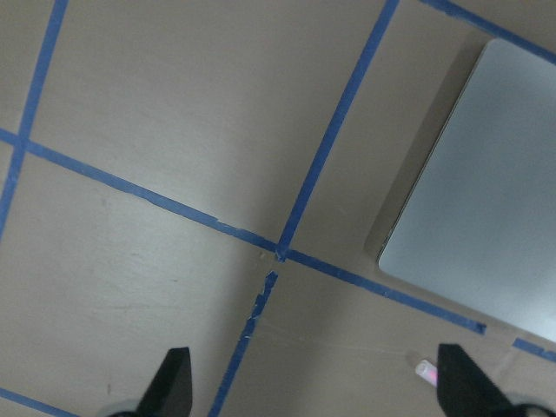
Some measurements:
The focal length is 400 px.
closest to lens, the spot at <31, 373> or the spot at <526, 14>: the spot at <526, 14>
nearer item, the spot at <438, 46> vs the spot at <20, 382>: the spot at <438, 46>
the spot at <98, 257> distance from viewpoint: 365 millimeters
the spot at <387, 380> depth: 391 millimeters
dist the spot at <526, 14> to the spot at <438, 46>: 75 millimeters
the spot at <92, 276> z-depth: 369 millimeters
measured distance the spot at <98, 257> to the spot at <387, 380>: 296 millimeters
